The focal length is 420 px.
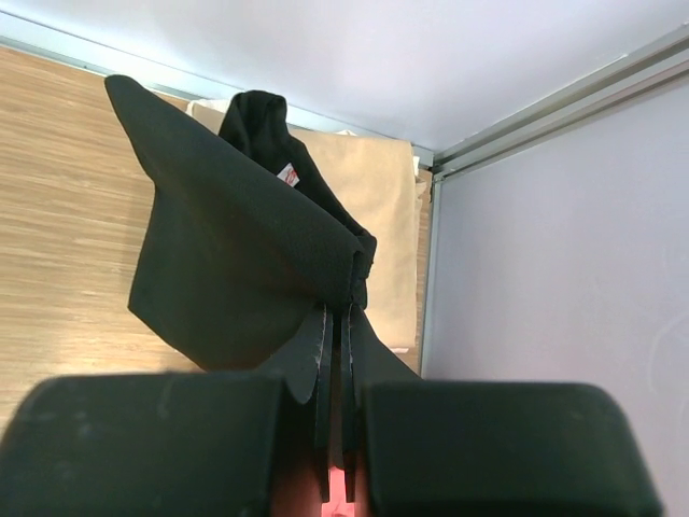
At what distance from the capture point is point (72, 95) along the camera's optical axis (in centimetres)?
37.2

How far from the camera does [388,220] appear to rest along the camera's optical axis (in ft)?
1.498

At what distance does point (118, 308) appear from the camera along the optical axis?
0.372 m

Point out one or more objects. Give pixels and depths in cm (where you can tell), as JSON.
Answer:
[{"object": "soft black cloth t-shirt", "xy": [231, 253]}, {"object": "flat tan t-shirt", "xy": [379, 206], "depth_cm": 45.3}]

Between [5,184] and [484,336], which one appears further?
[484,336]

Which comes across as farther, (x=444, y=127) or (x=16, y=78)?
(x=444, y=127)

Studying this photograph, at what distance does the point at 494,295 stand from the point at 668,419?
0.646ft

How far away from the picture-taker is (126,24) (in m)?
0.365

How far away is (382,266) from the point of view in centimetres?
45.0

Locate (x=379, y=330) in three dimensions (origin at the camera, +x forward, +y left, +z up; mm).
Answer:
(437, -34, -75)

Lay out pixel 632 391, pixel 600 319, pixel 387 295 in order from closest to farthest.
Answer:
1. pixel 632 391
2. pixel 600 319
3. pixel 387 295

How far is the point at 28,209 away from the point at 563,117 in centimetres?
49.3

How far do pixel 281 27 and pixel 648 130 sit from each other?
1.049 feet

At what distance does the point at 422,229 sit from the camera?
562mm

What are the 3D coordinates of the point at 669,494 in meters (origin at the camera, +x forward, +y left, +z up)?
(0.298, -0.230, -0.168)

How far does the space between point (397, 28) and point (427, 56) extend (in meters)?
0.046

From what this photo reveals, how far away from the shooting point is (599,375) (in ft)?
1.164

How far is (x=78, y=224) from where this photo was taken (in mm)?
365
